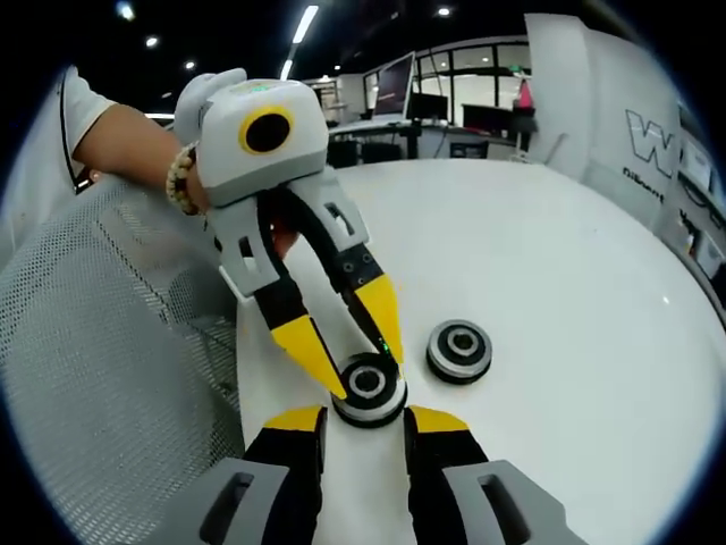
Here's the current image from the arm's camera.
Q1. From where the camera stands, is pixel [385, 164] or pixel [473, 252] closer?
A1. pixel [473, 252]

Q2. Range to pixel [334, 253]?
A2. Pixel [334, 253] sits about 12.6 centimeters away.

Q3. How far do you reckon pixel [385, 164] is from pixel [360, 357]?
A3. Approximately 57.7 centimeters.

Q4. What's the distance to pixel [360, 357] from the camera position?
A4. Depth: 13.5 centimeters.

